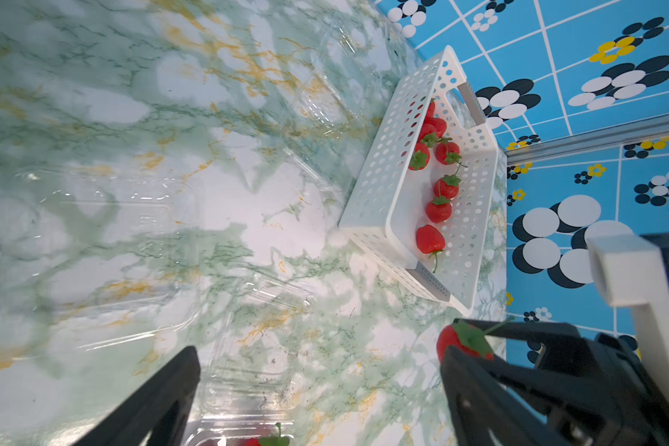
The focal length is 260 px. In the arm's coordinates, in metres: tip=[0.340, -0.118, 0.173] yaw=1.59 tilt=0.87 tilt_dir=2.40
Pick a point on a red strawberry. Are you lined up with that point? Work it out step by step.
Red strawberry: pixel (421, 154)
Where the gripper would land if it went straight down: (197, 298)
Error right in the image ≈ 0.289 m
Error up in the image ≈ 0.167 m
Image right, in the arm's axes = (cos(yaw), sin(yaw)) = (cos(1.59), sin(1.59)) = (-0.019, 1.000)
Image up, in the arm's axes = (-sin(yaw), cos(yaw)) = (-1.000, -0.019)
Move = error right × image right + error up × image up = 0.289 × (-0.019, 1.000) + 0.167 × (-1.000, -0.019) = (-0.172, 0.286) m
Target = tip + move = (0.340, -0.118) + (-0.172, 0.286) = (0.168, 0.168) m
Length of the move = √((-0.172)² + 0.286²) = 0.334 m
Lined up (within 0.02 m)? 0.334 ≥ 0.02, so no
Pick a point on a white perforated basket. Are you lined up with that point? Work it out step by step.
White perforated basket: pixel (383, 218)
Where the gripper would land if it went straight down: (197, 298)
Error right in the image ≈ 0.148 m
Error up in the image ≈ 0.067 m
Image right, in the arm's axes = (cos(yaw), sin(yaw)) = (cos(1.59), sin(1.59)) = (-0.019, 1.000)
Image up, in the arm's axes = (-sin(yaw), cos(yaw)) = (-1.000, -0.019)
Move = error right × image right + error up × image up = 0.148 × (-0.019, 1.000) + 0.067 × (-1.000, -0.019) = (-0.070, 0.147) m
Target = tip + move = (0.340, -0.118) + (-0.070, 0.147) = (0.270, 0.029) m
Length of the move = √((-0.070)² + 0.147²) = 0.163 m
Lined up (within 0.02 m)? 0.163 ≥ 0.02, so no
